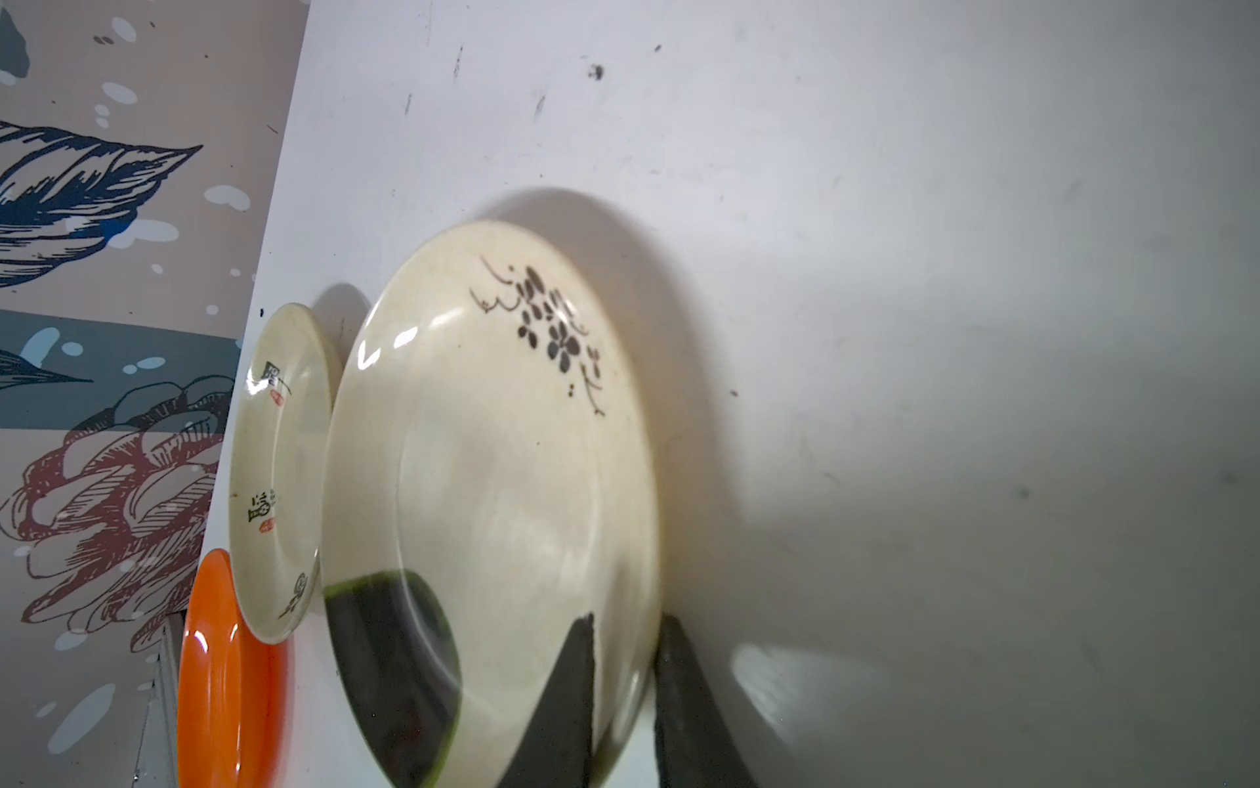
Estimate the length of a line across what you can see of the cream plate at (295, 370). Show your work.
Physical size ≈ 15.1 cm
Opposite edges: (258, 638), (298, 304)
Apparent size = √((298 - 258)² + (638 - 304)²) = 336 px
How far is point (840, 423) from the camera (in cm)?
7.9
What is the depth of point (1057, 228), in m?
0.063
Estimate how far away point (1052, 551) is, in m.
0.061
